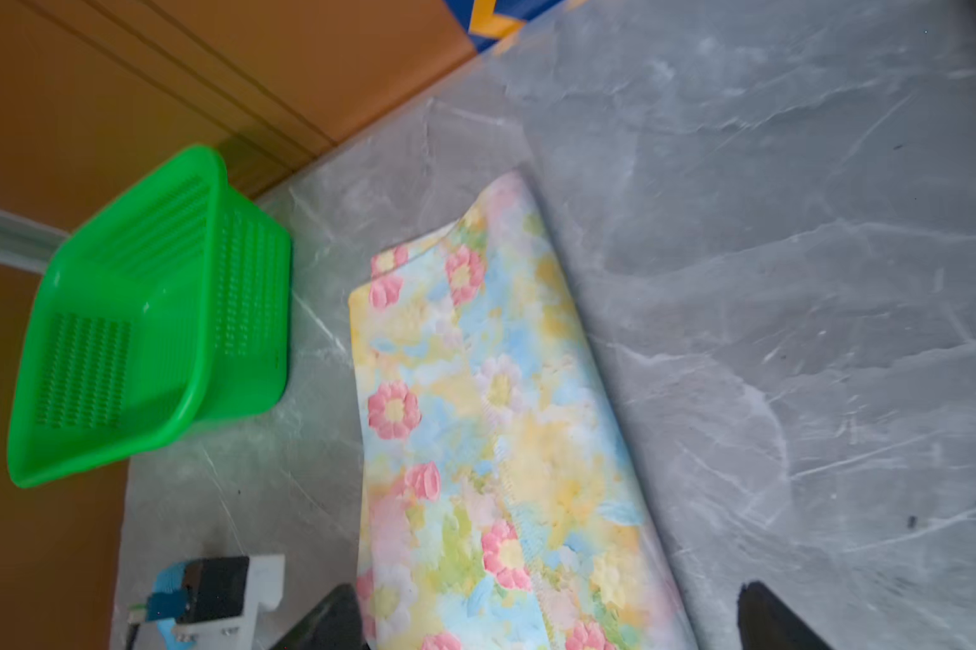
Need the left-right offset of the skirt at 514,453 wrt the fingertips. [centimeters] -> 2.6 cm to the left
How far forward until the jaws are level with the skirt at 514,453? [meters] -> approximately 0.177 m
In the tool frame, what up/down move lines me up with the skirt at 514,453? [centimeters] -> 9.5 cm down
